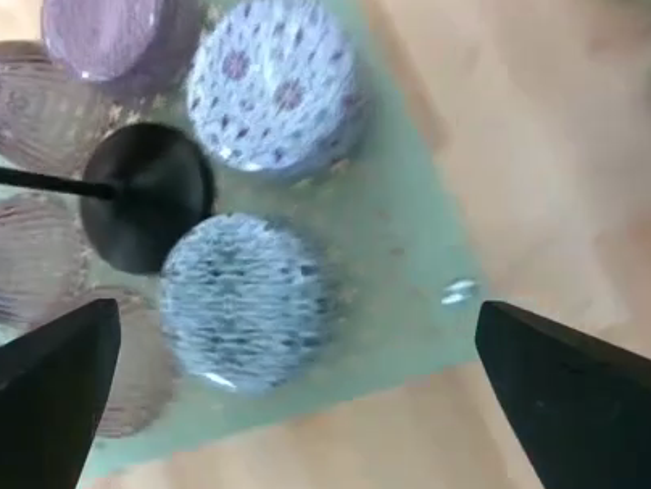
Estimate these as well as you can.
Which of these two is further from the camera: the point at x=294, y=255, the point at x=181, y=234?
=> The point at x=181, y=234.
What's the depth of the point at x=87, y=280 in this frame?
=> 9.4 inches.
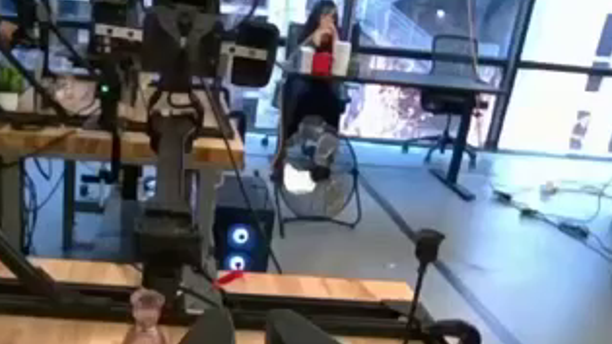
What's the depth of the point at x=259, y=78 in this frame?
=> 25.1 inches.
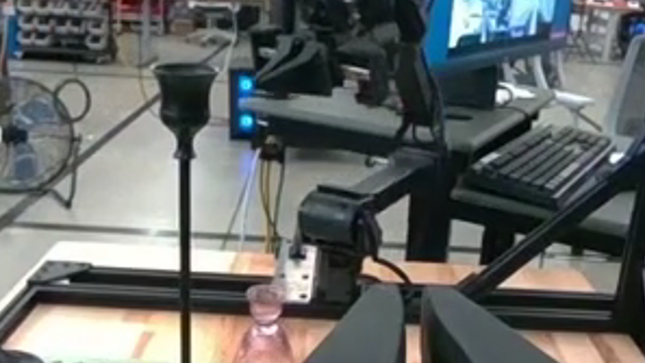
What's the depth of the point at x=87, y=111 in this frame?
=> 147.1 inches.
